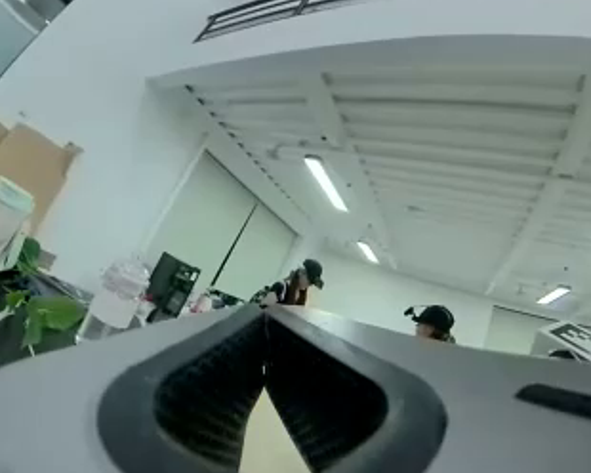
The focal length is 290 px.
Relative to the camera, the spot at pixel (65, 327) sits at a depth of 36 centimetres.
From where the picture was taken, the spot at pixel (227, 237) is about 416 centimetres away.
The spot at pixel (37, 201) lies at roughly 183 centimetres from the camera.
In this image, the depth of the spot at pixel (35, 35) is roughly 150 centimetres.
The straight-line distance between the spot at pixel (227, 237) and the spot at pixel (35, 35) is 340 centimetres.
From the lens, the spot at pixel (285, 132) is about 290 centimetres away.
